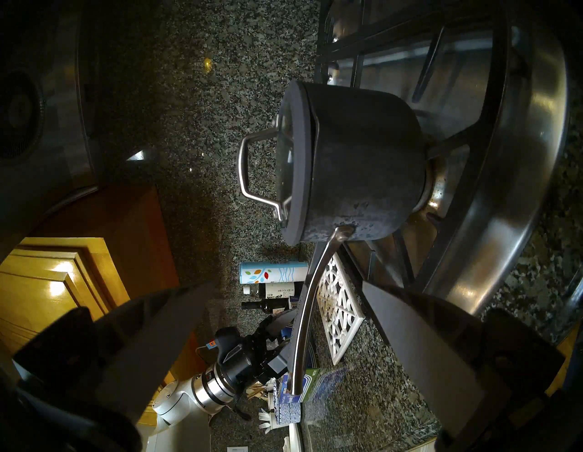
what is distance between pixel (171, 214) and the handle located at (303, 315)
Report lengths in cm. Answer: 61.4 cm
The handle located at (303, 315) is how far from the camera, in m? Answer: 0.197 m
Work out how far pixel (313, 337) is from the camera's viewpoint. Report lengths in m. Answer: 0.626 m
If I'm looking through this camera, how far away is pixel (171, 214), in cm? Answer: 66.9 cm
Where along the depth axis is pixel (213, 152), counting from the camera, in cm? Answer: 59.5 cm
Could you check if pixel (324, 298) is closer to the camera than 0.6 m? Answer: yes
